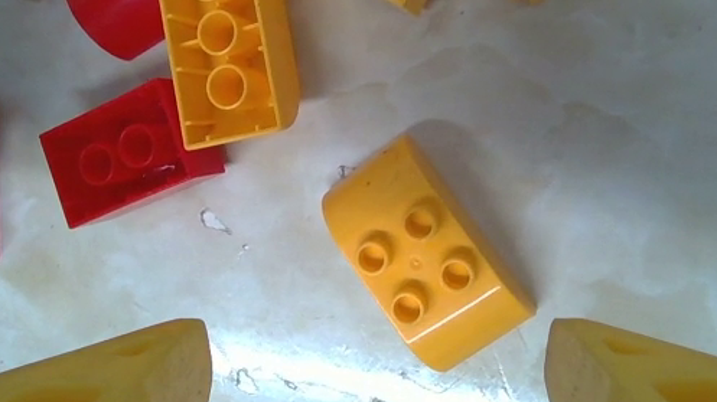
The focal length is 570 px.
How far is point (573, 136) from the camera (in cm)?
15.8
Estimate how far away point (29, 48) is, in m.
0.207
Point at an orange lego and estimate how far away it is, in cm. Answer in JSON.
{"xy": [411, 242], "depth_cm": 15.1}
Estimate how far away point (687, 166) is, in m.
0.151
